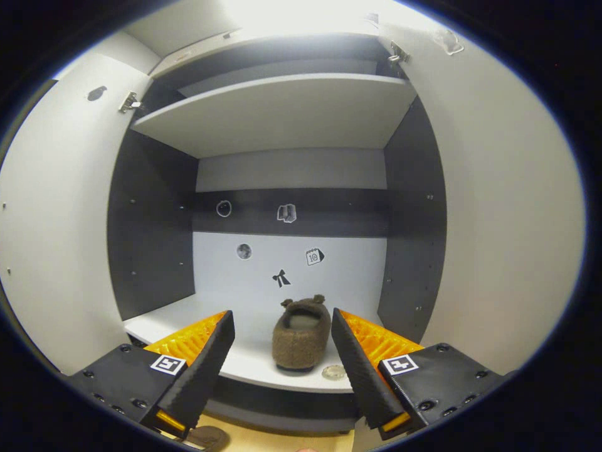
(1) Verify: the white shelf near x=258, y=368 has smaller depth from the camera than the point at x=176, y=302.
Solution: Yes
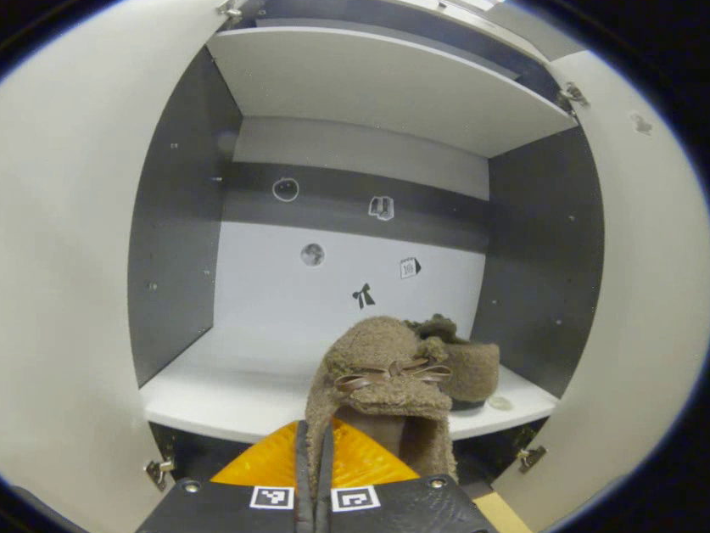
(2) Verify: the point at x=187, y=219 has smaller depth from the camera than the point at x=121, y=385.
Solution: No
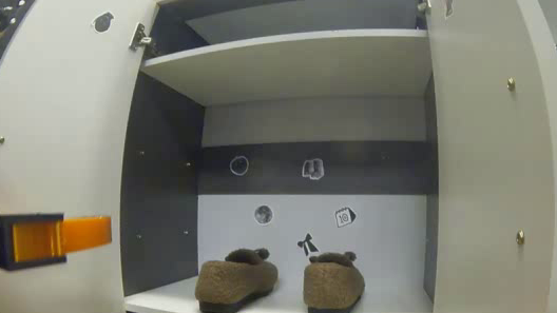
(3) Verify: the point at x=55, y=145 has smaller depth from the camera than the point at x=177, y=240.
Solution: Yes
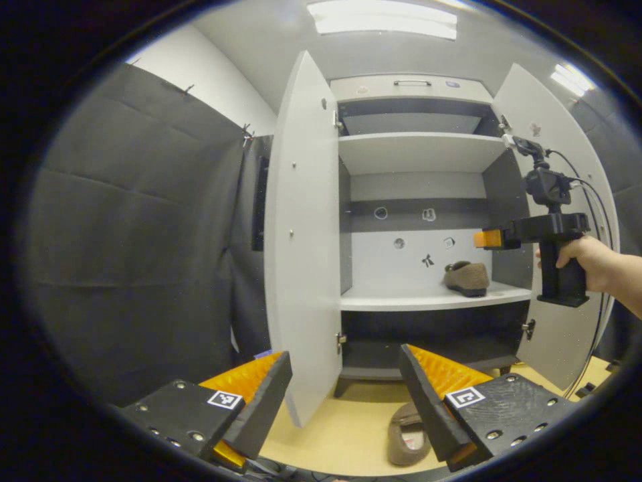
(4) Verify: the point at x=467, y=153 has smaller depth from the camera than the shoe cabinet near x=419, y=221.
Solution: Yes
